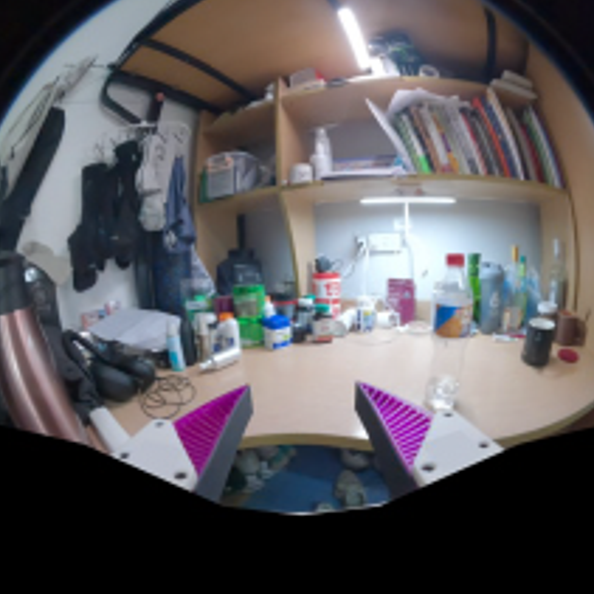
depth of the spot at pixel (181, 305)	27.8 inches.
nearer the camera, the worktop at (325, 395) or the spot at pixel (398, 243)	The worktop at (325, 395).
